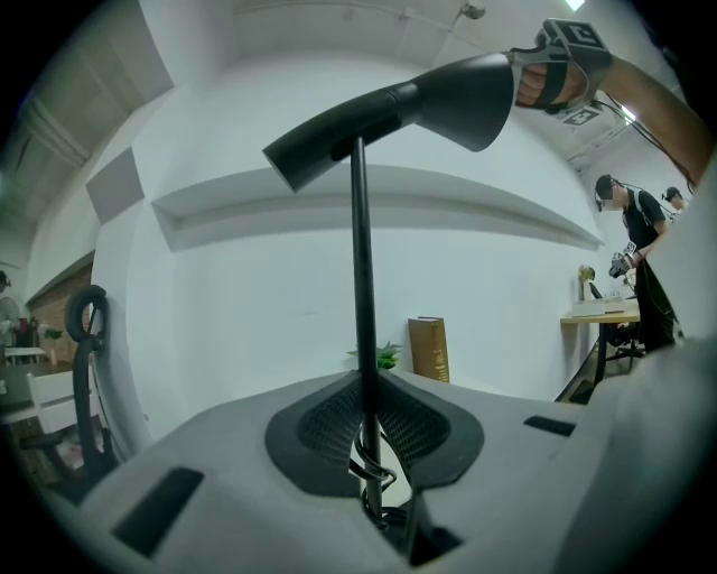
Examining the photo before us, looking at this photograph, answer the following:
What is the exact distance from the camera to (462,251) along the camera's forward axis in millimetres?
679

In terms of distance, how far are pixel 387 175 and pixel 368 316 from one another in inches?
23.48

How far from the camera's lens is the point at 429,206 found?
684 mm

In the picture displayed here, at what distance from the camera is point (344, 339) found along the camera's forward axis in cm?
53.8

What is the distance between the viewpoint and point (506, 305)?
692 millimetres

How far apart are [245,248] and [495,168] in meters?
1.151

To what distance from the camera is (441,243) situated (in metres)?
0.664

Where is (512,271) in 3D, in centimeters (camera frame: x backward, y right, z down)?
(-73.4, 81.7, -8.2)

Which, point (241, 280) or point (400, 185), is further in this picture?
point (400, 185)

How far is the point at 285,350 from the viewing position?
49.8 cm

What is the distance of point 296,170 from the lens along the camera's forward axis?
11.8 centimetres

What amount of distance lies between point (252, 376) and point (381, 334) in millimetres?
456

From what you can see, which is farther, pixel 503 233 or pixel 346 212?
pixel 503 233

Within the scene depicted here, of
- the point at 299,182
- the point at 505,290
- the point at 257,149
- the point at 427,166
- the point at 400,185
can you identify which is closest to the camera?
the point at 299,182

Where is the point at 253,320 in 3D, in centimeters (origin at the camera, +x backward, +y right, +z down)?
(-49.3, -35.1, 10.8)

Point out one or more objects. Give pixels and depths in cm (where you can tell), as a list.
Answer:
- stem (363, 335): 10.7 cm
- person (641, 252)

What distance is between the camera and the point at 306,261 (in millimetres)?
553

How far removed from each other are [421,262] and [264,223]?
605 mm
